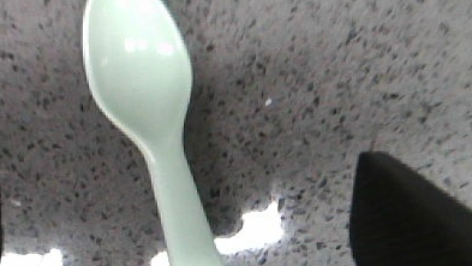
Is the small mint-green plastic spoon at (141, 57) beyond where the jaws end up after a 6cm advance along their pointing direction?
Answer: yep
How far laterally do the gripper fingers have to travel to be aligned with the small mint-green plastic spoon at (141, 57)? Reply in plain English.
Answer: 0.9cm to the left, more or less.
